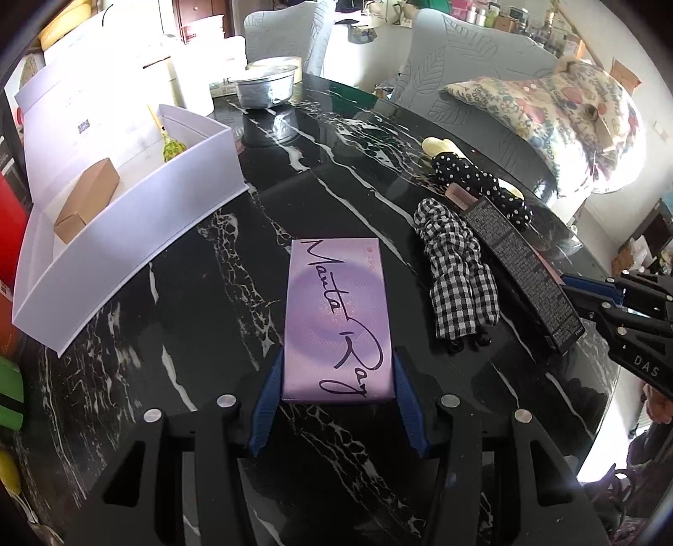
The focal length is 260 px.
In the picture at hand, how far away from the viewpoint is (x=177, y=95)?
0.856ft

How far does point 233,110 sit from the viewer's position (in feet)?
0.970

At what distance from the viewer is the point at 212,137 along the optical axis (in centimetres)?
13.8

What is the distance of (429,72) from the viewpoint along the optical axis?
0.361 meters

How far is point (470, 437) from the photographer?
56mm

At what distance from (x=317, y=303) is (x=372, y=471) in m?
0.087

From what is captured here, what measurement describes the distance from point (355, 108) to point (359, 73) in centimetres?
199.3

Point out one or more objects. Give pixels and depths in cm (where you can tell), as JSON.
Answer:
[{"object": "checked scrunchie", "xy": [459, 272], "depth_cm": 12.7}, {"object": "white open storage box", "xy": [126, 227], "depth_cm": 12.5}, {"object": "brown carton", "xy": [87, 205]}, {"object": "black marble table", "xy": [190, 335], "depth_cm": 13.0}, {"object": "flat purple box", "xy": [338, 319], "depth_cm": 12.0}, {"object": "metal pot", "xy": [265, 86], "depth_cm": 24.6}]

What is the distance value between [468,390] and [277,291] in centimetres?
12.0

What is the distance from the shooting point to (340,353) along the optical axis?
0.112m

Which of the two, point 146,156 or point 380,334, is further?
point 146,156

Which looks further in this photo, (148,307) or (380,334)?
(148,307)

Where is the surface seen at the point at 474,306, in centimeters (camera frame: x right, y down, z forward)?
(7.5, 1.2, 12.4)

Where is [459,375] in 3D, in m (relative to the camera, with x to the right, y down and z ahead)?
(0.067, 0.049, 0.121)

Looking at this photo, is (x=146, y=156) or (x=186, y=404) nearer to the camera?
(x=186, y=404)

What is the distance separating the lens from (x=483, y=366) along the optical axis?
0.404ft

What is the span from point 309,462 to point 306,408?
2.7 centimetres

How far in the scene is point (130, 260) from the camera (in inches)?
5.54
